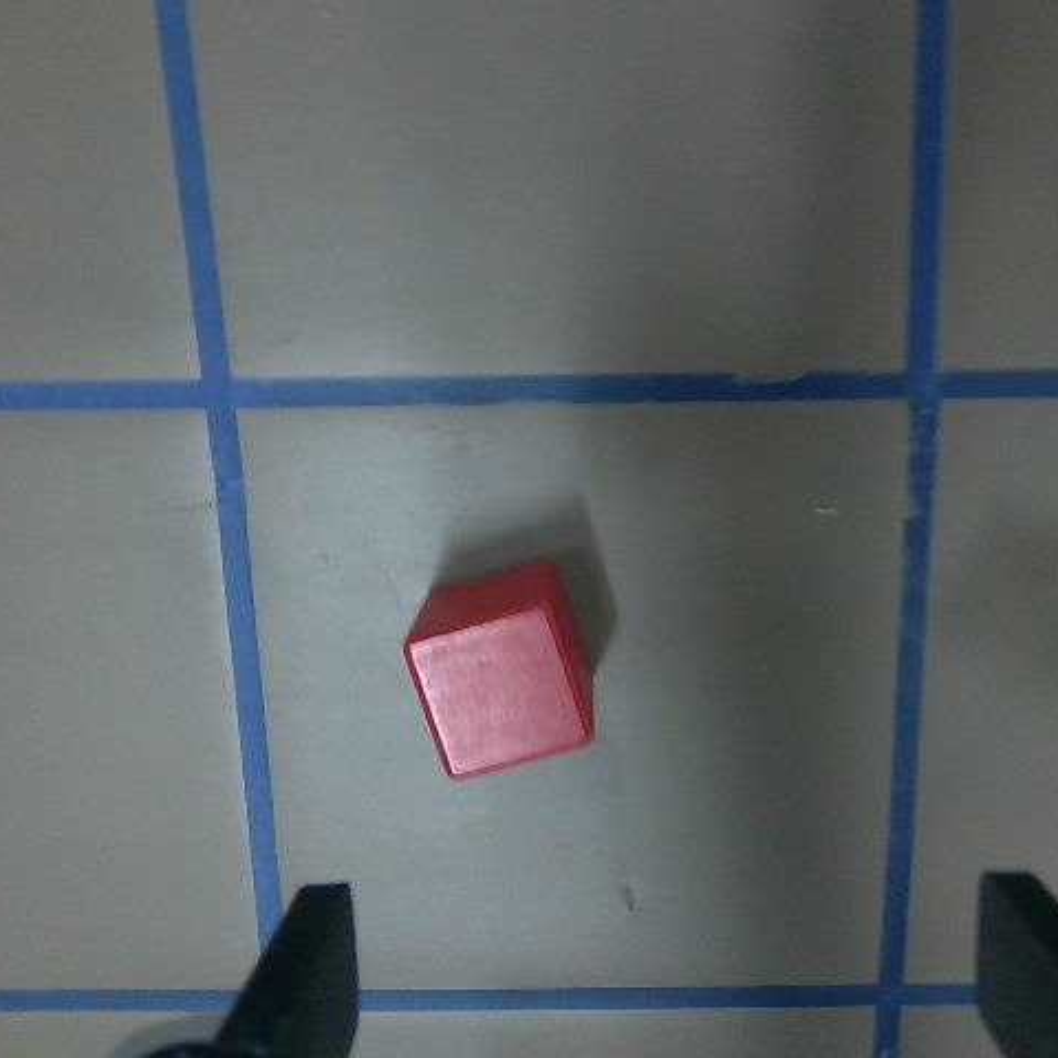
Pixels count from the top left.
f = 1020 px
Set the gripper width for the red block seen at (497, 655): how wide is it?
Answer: approximately 5.4 cm
